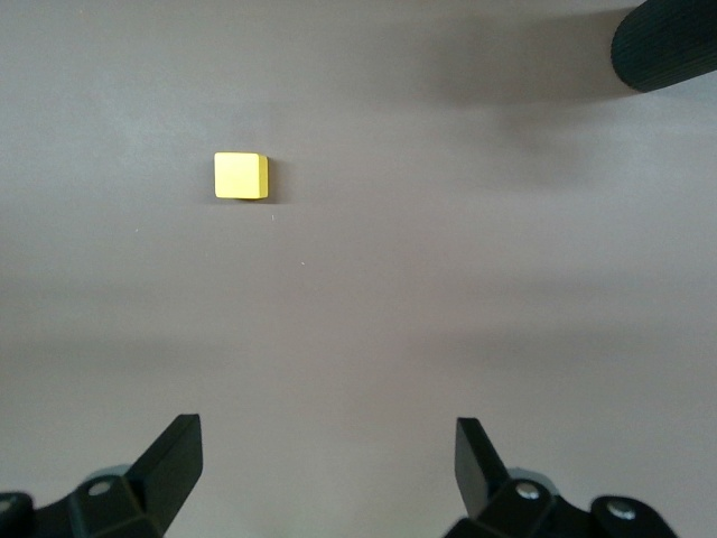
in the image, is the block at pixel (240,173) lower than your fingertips No.
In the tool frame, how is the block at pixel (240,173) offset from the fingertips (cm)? Left 11.8 cm, then up 13.0 cm, then forward 32.7 cm.
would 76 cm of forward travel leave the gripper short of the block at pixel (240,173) No.
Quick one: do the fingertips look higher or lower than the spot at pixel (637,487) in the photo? Higher.
